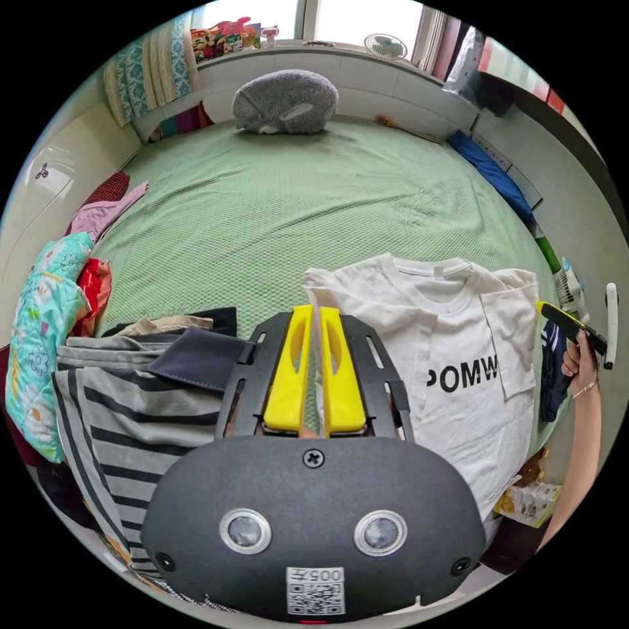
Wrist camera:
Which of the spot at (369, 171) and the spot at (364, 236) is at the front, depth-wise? Between the spot at (369, 171) and the spot at (364, 236), the one closer to the camera is the spot at (364, 236).
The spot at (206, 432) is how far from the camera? The z-distance from the camera to the spot at (206, 432) is 141 mm.
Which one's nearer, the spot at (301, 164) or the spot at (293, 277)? The nearer to the camera, of the spot at (301, 164) and the spot at (293, 277), is the spot at (293, 277).
